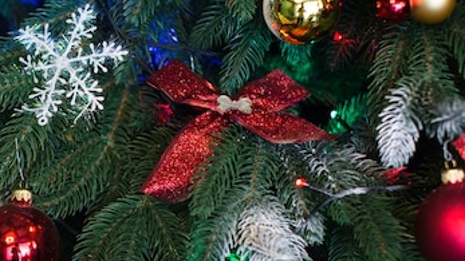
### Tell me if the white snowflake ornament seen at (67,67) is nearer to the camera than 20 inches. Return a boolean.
False

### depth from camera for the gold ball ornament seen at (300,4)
Approx. 39.4 inches.

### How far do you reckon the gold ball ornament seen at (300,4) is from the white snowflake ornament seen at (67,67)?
Approx. 7.2 inches.

